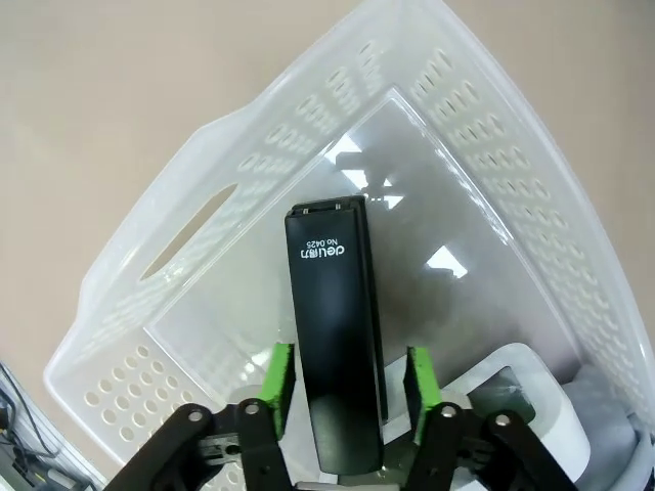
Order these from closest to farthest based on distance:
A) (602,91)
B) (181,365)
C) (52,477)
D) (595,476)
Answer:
1. (595,476)
2. (602,91)
3. (181,365)
4. (52,477)

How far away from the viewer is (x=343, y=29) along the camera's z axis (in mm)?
87

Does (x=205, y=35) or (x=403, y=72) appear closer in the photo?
(x=403, y=72)

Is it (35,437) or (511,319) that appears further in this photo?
(35,437)

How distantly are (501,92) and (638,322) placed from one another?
0.309 feet

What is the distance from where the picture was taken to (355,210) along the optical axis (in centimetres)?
13.4

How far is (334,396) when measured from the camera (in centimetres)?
14.4

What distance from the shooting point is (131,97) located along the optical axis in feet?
0.564

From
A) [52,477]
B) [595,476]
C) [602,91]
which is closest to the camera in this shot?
[595,476]

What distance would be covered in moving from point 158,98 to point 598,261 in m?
0.211

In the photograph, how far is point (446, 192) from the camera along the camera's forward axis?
0.165m

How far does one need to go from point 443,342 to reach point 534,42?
162mm

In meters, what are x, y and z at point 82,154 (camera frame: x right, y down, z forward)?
(-0.149, -0.059, 0.184)

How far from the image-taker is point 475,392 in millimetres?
159

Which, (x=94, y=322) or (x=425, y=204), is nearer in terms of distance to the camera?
(x=94, y=322)

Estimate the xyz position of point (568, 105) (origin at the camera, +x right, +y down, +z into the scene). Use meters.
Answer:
(0.121, -0.074, 0.148)

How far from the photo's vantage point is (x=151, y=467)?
7.6 centimetres

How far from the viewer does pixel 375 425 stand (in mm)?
145

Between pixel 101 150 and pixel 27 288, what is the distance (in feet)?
0.440

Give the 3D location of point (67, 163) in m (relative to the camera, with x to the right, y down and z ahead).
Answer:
(-0.163, -0.056, 0.186)

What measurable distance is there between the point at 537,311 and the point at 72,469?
753 millimetres

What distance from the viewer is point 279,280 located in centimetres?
18.5

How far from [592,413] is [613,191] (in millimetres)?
115
